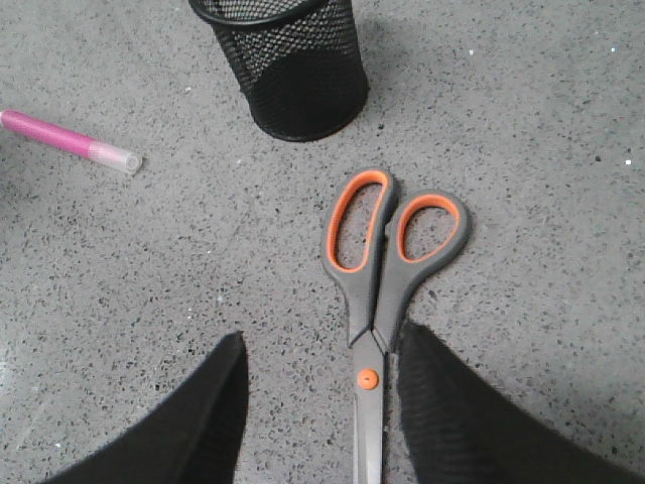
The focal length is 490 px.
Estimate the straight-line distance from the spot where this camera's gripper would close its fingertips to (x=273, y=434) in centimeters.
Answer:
14.2

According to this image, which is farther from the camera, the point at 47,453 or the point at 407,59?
the point at 407,59

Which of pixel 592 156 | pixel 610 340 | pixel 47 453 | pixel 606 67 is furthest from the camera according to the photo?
pixel 606 67

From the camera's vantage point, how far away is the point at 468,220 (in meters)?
0.262

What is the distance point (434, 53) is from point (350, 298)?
18.8cm

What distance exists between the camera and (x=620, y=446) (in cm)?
21.1

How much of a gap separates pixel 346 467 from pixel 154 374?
112mm

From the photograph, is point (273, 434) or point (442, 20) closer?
point (273, 434)

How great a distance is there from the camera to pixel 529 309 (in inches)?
9.67

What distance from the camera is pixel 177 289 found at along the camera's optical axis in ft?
0.944

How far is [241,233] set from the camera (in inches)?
11.76

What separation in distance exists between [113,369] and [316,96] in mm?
194

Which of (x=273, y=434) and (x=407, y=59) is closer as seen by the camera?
(x=273, y=434)

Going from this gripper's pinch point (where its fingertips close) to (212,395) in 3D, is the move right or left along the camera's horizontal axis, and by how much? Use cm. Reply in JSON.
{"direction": "left", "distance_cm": 2.0}

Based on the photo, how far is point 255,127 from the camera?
33.7 cm

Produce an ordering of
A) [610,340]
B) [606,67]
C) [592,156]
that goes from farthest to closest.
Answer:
[606,67], [592,156], [610,340]

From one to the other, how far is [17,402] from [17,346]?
0.034 metres

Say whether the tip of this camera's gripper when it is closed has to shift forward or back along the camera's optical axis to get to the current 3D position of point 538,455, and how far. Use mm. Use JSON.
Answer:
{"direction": "back", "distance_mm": 52}

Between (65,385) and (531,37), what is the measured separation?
0.355 metres

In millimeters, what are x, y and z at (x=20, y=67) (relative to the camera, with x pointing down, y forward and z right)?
(-138, 417, -256)

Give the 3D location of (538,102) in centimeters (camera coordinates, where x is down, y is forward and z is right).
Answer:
(-7.9, 30.4, 13.0)

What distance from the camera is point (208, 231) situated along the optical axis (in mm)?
304

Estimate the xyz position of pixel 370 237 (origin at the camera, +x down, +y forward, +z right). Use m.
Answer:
(0.003, 0.267, 0.024)

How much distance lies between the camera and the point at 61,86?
0.395 m

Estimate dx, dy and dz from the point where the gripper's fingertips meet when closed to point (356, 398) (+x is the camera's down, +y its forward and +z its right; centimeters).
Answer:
(4.8, 12.0, 1.4)

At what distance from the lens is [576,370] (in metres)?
0.228

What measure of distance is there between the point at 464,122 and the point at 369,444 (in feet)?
0.639
